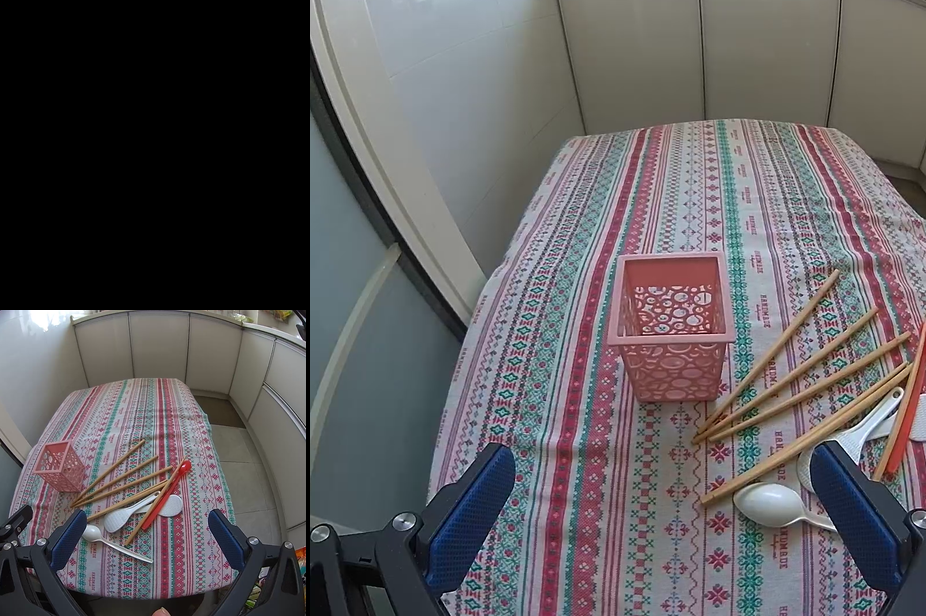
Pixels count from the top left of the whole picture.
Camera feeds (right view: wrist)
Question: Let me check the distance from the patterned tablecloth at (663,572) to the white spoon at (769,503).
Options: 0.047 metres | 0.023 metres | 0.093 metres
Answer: 0.093 metres

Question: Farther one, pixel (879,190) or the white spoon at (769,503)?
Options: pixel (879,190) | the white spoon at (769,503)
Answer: pixel (879,190)

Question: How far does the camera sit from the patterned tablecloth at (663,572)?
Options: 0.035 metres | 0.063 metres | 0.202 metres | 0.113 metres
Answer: 0.202 metres

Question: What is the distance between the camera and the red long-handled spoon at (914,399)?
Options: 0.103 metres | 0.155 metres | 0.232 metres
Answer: 0.232 metres

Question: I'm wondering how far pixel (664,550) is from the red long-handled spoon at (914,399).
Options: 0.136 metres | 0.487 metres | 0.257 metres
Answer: 0.257 metres

